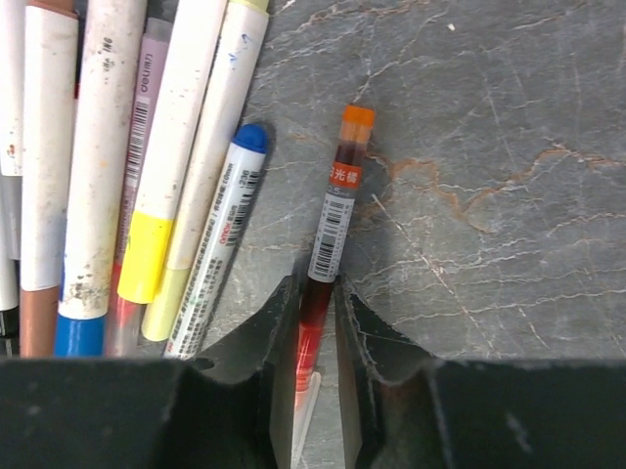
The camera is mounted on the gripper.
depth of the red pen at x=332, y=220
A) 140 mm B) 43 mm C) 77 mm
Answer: A
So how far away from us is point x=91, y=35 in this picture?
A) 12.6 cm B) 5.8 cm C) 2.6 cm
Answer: A
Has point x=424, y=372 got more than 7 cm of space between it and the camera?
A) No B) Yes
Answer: A
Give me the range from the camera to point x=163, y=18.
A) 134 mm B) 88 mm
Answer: A
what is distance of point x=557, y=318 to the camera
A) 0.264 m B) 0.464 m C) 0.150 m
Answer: C
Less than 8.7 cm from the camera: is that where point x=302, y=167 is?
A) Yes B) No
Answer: B
